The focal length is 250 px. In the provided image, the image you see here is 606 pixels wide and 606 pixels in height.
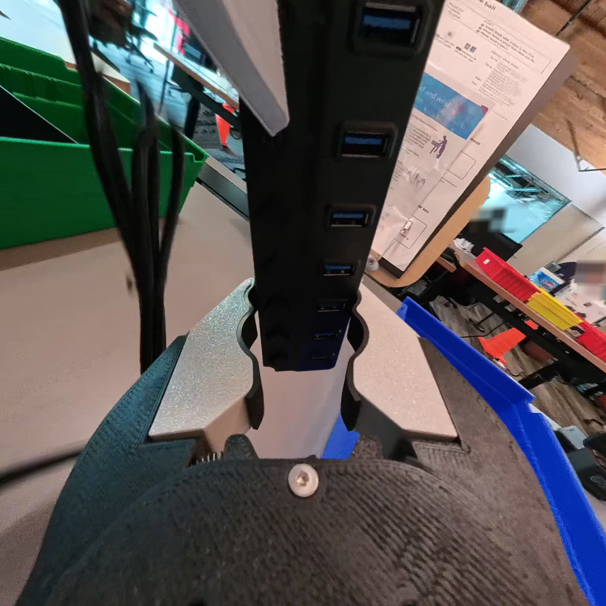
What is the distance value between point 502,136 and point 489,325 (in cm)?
436.3

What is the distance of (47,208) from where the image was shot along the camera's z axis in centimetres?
22.6

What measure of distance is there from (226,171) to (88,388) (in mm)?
614

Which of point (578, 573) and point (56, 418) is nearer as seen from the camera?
point (56, 418)

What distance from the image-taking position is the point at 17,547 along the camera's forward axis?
0.412ft

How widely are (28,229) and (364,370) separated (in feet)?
1.030

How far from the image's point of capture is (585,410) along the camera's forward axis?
3.355m

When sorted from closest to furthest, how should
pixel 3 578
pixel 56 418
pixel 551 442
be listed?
pixel 3 578, pixel 56 418, pixel 551 442

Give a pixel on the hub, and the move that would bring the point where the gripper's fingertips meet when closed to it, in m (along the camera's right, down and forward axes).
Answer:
(308, 196), offset (0.002, -0.019, -0.072)

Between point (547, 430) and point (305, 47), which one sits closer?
point (305, 47)

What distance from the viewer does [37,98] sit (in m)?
0.323

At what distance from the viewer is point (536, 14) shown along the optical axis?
3384 mm

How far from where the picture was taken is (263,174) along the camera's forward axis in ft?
0.248

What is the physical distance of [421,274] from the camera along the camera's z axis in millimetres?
405

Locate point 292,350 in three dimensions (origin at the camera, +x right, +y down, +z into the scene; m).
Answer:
(-0.006, 0.026, 0.138)

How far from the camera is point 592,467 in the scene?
1.462 ft

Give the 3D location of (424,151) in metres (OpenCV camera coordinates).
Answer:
(0.189, -0.236, 0.398)

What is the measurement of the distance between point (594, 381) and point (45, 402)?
2359 mm
